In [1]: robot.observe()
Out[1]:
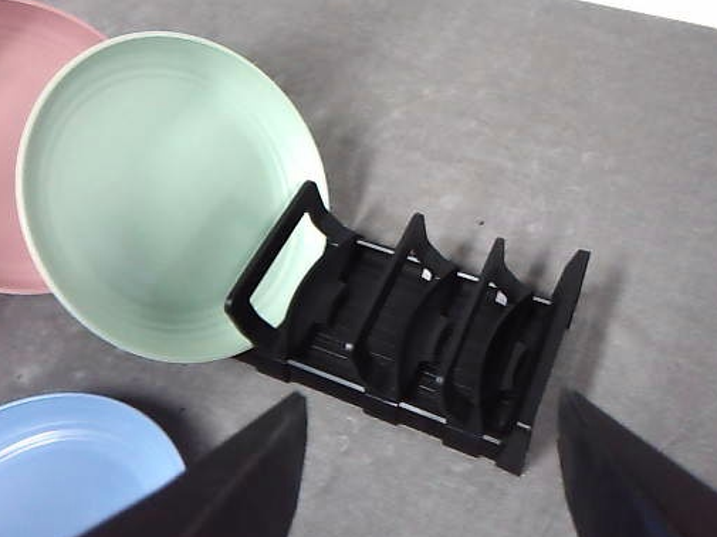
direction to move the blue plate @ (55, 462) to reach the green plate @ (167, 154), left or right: right
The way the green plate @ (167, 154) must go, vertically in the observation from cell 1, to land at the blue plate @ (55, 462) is down.
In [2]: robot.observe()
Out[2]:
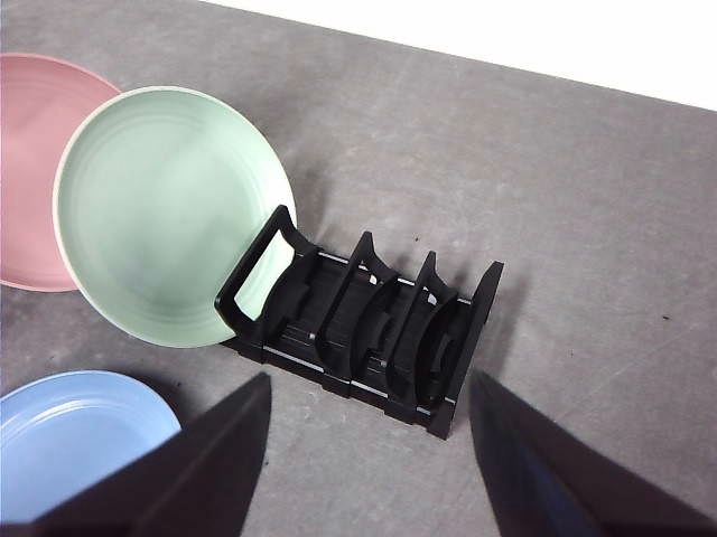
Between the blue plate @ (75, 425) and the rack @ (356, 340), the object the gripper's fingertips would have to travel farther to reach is the blue plate.
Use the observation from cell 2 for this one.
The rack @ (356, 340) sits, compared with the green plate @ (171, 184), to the right in the photo.
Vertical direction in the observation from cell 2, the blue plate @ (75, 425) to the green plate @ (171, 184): up.
